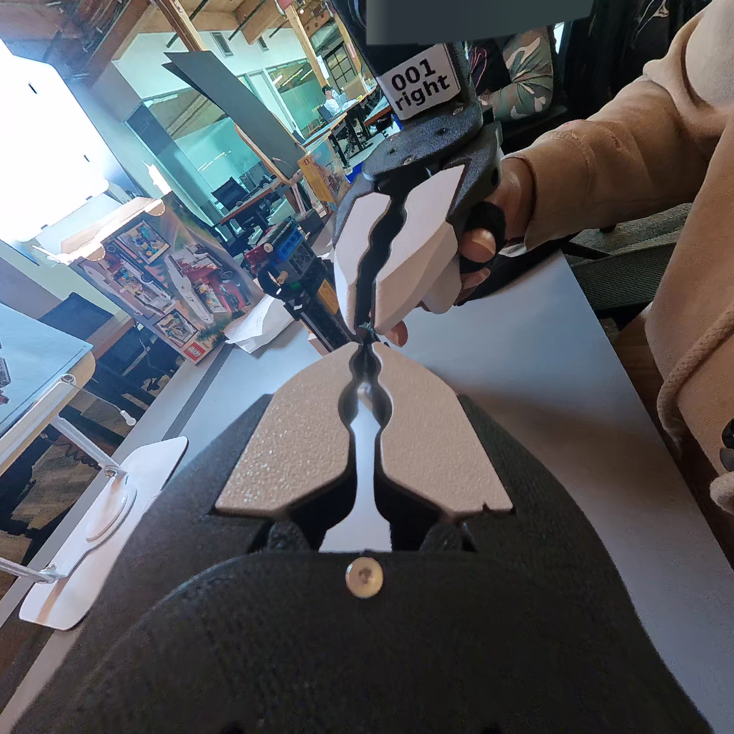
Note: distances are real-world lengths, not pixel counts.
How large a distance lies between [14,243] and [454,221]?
804 mm

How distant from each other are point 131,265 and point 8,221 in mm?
243

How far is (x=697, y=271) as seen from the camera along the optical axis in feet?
0.502

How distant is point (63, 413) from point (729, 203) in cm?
197.5

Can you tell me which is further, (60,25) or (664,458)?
(60,25)

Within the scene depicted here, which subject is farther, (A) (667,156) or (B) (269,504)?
(A) (667,156)

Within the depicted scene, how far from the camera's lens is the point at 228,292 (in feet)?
2.199

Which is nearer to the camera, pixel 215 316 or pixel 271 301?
pixel 271 301

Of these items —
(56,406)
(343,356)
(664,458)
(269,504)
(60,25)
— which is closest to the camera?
(269,504)

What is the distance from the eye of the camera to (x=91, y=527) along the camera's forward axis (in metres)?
0.407

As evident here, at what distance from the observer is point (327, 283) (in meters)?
0.245

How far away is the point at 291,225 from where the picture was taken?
0.221 m

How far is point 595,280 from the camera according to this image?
36.6 cm

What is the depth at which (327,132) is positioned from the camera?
14.170 feet

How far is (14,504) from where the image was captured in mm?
1538

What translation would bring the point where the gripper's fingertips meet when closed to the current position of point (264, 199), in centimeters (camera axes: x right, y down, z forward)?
(-112.1, -182.3, 322.1)

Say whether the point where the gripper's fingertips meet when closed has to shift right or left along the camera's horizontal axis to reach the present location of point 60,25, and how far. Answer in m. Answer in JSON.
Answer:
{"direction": "left", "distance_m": 3.714}

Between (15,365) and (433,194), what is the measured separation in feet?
1.620

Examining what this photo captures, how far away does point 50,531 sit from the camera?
1.744 m

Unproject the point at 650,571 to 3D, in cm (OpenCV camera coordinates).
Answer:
(13.6, 9.8, 14.7)

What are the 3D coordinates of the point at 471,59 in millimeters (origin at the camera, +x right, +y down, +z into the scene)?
(292, -856, 857)

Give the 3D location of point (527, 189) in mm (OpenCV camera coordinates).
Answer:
(112, -124, 215)

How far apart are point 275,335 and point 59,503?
10.152 feet

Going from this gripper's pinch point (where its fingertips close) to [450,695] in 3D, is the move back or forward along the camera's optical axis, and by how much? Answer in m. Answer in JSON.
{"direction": "back", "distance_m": 0.105}

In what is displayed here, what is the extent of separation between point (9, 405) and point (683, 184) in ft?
2.169

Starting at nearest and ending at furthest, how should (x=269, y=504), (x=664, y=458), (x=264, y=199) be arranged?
(x=269, y=504)
(x=664, y=458)
(x=264, y=199)

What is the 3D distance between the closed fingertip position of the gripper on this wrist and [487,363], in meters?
0.173
